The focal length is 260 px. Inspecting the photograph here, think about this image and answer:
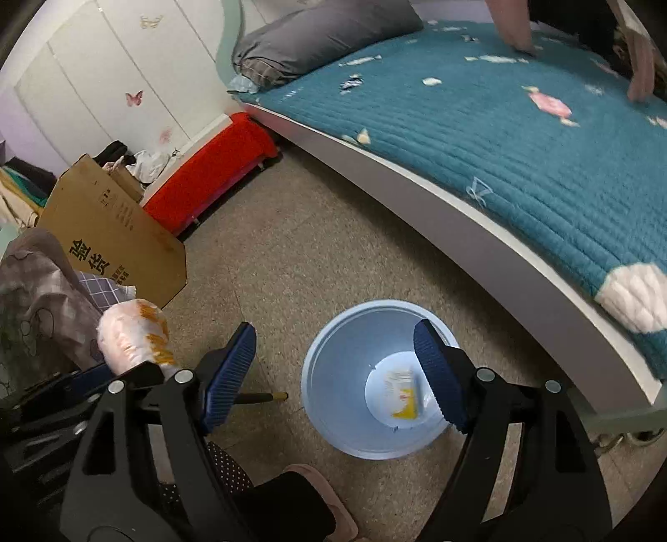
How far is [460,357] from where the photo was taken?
0.085 m

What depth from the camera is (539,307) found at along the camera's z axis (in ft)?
0.705

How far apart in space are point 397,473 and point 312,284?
23.72 inches

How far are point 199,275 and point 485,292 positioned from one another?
1.148 meters

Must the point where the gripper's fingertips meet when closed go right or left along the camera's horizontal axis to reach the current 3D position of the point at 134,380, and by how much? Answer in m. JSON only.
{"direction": "left", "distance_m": 0.102}

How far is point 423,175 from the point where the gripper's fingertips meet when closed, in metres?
0.252

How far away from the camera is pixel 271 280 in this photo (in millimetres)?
890

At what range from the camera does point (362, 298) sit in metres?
0.710

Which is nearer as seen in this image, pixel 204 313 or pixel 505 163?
pixel 505 163

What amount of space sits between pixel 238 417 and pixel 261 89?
1277mm

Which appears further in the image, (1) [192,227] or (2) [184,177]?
(1) [192,227]

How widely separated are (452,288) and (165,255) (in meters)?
1.215

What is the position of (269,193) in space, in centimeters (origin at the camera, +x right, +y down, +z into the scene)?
(-32.5, -31.3, 121.8)

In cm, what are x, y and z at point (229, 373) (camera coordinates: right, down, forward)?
(-3.9, 4.3, 8.2)

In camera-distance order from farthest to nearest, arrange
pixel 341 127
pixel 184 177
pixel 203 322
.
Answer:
pixel 184 177, pixel 203 322, pixel 341 127

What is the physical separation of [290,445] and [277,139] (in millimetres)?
1542

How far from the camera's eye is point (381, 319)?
1.384 feet

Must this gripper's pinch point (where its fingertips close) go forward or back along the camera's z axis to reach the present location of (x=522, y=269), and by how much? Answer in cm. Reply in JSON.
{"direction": "forward", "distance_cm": 8.4}

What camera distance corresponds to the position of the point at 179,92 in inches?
42.81

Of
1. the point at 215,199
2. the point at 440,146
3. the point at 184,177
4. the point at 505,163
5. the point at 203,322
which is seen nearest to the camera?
the point at 505,163

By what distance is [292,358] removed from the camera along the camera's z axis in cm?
69.0

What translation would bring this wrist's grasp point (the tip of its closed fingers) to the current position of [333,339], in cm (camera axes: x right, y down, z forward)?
(-0.5, 10.2, 28.7)

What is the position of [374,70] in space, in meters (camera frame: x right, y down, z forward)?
(0.112, -0.540, 0.596)

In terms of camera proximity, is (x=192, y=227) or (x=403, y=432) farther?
(x=192, y=227)

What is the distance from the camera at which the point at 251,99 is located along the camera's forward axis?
39.57 inches

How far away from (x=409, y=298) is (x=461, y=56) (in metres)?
0.692

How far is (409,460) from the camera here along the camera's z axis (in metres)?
0.425
